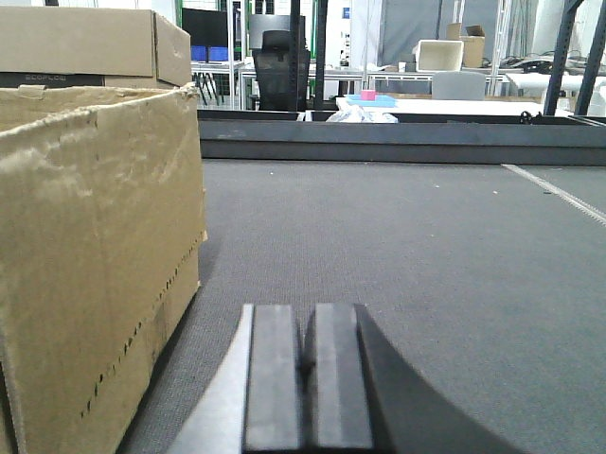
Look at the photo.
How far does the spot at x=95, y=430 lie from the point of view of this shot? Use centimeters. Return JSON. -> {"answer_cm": 23.4}
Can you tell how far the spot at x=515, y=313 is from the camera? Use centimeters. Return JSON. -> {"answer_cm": 43.6}
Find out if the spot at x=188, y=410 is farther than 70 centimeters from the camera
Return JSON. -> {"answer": false}
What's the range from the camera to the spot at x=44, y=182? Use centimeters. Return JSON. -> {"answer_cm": 18.3}
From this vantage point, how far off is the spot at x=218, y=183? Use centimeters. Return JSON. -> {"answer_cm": 85.3}
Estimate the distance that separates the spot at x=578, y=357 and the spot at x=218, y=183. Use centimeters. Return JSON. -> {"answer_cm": 62.9}
